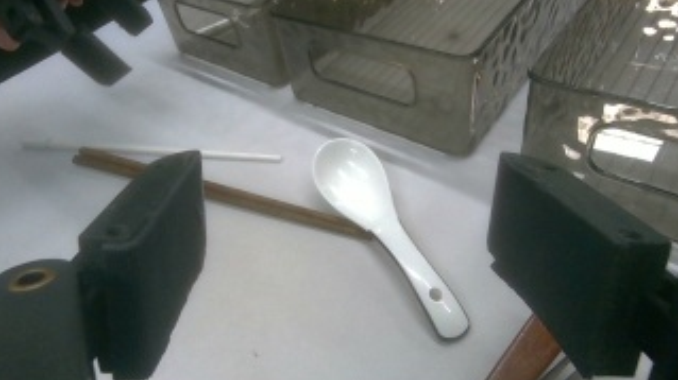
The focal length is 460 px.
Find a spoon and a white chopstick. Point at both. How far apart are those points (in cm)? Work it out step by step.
Spoon: at (347, 170), depth: about 28.8 cm
White chopstick: at (32, 143), depth: about 39.9 cm
Difference in the image plane: about 26.3 cm
Depth difference = 39.9 - 28.8 = 11.1 cm
Straight-line distance = sqrt(difference in the image plane^2 + depth difference^2) = sqrt(26.3^2 + 11.1^2) = 28.5 cm
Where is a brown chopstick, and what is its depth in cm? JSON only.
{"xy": [92, 158], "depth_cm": 36.1}
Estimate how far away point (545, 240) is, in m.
0.08
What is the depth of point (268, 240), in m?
0.28
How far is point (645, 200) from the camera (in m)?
0.22
